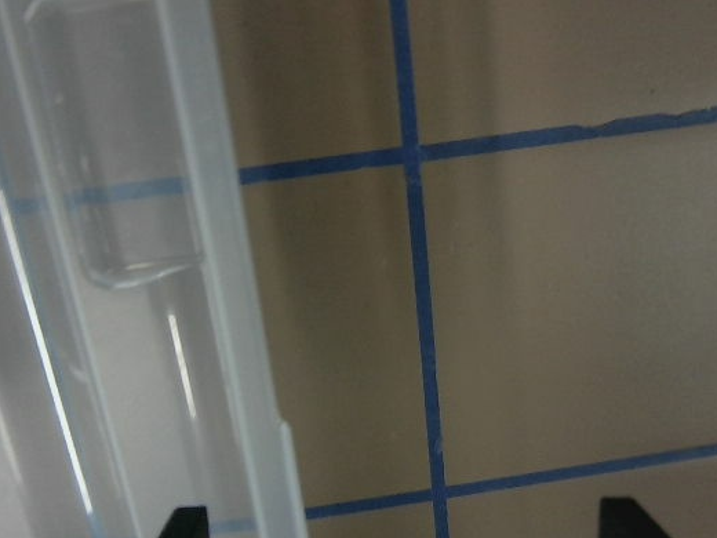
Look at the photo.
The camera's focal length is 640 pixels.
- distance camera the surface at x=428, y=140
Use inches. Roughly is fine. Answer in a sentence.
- Seen from the camera, the surface at x=428, y=140 lies at a depth of 15 in.
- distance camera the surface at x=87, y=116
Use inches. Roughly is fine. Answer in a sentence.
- Seen from the camera, the surface at x=87, y=116 lies at a depth of 15 in.
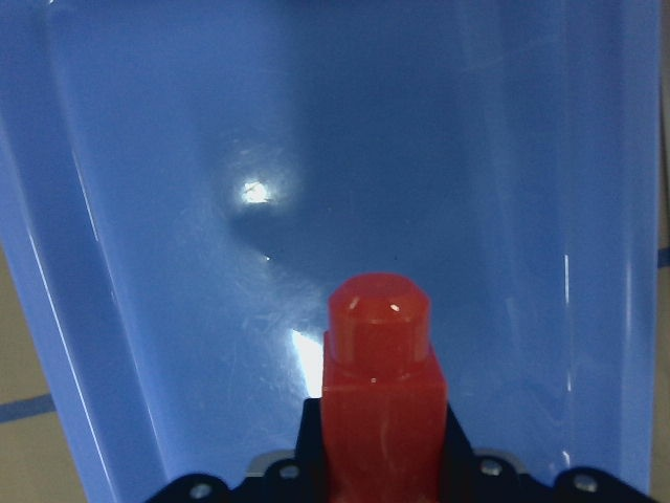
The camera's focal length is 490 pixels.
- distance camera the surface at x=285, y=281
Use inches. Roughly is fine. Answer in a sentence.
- Seen from the camera, the surface at x=285, y=281 lies at a depth of 9 in.
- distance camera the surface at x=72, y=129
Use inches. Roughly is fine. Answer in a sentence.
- Seen from the camera, the surface at x=72, y=129 lies at a depth of 8 in.
